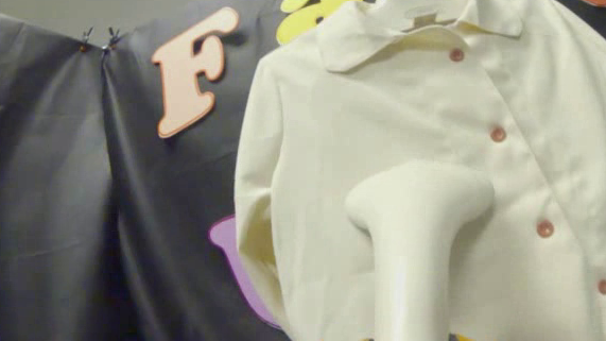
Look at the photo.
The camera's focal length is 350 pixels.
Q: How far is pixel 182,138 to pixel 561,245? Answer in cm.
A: 74.4 cm.
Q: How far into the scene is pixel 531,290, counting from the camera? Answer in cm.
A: 20.2 cm.
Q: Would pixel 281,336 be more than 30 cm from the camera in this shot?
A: Yes.
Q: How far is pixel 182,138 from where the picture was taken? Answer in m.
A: 0.759 m.
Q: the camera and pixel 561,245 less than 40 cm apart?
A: Yes.
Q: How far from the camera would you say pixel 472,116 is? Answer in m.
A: 0.272 m.
